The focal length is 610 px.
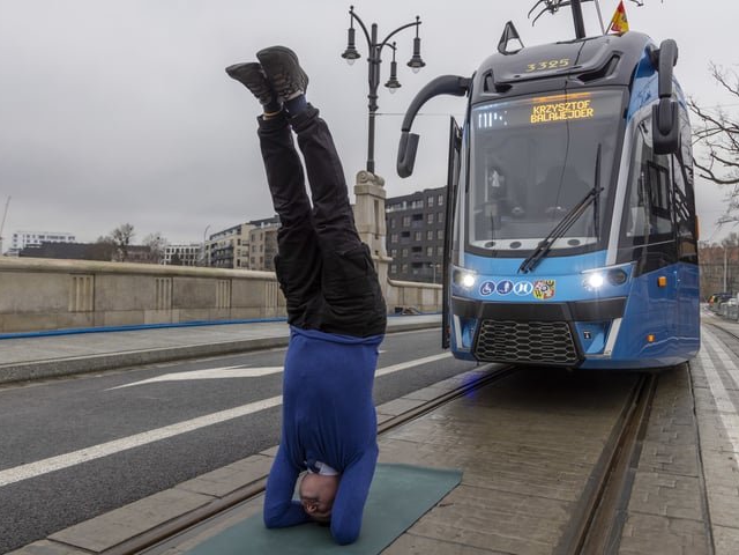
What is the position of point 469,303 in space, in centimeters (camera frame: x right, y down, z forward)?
(93, 24, 574)

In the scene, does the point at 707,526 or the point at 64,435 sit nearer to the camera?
the point at 707,526

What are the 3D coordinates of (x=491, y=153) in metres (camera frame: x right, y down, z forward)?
(1.25, -1.28, 6.31)

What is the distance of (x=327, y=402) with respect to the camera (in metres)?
2.55

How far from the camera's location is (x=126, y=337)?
10822 millimetres

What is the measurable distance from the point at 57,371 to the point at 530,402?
575 cm

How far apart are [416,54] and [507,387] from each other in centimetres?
1440

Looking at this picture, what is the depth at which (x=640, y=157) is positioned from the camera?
585 centimetres

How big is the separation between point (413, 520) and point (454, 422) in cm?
228

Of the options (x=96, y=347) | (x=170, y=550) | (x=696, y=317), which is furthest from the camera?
(x=96, y=347)

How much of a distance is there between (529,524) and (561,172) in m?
3.82

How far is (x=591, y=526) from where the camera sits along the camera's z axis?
3.10 meters

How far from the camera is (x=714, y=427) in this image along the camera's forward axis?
5397 millimetres

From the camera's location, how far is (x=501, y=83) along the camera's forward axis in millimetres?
6411

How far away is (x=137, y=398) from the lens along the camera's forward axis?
247 inches

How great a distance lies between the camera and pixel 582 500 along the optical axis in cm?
342

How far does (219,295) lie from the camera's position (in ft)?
49.8

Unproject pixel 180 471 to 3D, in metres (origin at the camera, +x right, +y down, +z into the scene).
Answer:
(-1.23, 1.26, 3.92)

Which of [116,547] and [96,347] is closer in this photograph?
[116,547]

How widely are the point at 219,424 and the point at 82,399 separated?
1.94 m

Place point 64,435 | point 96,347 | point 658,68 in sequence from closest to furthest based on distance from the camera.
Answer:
point 64,435 < point 658,68 < point 96,347

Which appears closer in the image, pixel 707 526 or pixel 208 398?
pixel 707 526

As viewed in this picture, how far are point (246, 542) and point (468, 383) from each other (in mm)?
4911
